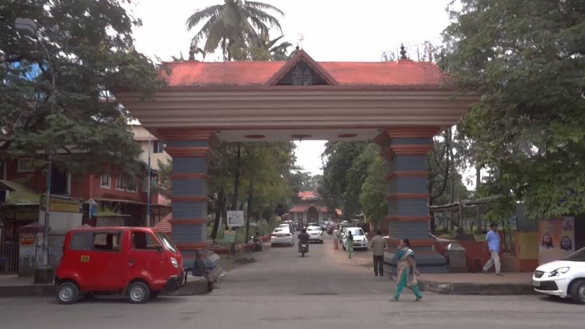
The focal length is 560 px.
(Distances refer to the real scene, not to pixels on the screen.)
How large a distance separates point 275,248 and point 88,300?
28.7m

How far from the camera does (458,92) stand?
17234mm

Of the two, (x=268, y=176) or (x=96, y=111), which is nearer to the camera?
(x=96, y=111)

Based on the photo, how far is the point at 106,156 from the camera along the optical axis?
16.2 meters

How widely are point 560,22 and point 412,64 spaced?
18.2 ft

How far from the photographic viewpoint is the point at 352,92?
57.3 ft

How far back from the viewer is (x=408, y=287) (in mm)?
14062

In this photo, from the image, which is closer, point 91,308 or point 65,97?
point 91,308

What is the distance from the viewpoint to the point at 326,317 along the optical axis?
442 inches

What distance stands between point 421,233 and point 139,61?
33.6 ft

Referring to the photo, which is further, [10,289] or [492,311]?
[10,289]

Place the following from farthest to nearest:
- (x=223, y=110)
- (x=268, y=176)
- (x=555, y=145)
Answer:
1. (x=268, y=176)
2. (x=223, y=110)
3. (x=555, y=145)

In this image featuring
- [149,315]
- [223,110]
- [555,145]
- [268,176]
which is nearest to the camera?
[149,315]

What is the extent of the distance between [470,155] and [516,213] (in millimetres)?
5559

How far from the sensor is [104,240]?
44.4ft

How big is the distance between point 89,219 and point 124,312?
17.7m

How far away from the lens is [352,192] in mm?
45906

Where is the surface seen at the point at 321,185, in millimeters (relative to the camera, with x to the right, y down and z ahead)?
(3925, 2837, 76688)

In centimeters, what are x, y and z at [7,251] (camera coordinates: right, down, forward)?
(-1125, 341, 2222)

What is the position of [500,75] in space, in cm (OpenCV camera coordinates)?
(557, -240, 1512)

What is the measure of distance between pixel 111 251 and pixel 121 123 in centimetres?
508

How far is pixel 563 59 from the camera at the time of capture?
50.4 feet

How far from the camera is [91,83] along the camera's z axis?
53.9 feet
